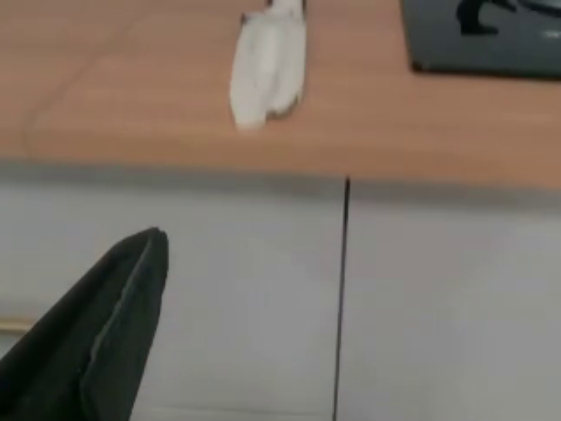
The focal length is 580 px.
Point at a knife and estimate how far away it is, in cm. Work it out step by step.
Pixel: (268, 51)
Endpoints: (237, 42), (305, 51)
Apparent size = sqrt((305 - 237)**2 + (51 - 42)**2) = 69 px
Real size ~ 3.8 cm
Distance from the camera = focal length * real size / apparent size = 580 * 3.8 / 69 = 31.9 cm
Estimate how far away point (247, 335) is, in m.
0.401
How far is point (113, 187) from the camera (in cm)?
31.2
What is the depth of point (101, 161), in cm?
29.2
